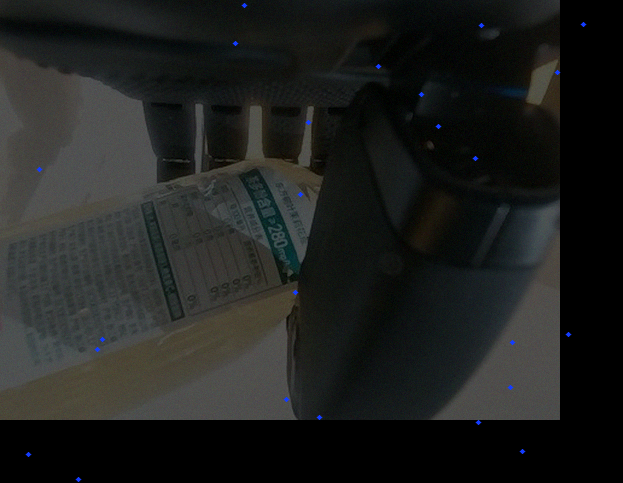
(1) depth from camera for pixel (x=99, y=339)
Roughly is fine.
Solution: Around 85 mm.
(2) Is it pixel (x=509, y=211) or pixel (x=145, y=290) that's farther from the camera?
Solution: Pixel (x=145, y=290).
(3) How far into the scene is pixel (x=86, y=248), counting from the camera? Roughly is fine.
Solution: Around 93 mm.
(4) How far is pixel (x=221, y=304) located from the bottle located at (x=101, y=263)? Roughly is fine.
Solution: Around 31 mm.
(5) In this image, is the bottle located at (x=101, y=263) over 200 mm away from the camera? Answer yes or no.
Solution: No.
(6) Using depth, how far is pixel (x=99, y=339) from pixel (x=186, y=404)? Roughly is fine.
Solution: Around 245 mm.
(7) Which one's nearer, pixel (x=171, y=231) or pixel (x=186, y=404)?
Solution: Pixel (x=171, y=231).
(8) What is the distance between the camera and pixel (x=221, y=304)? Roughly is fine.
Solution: Around 88 mm.
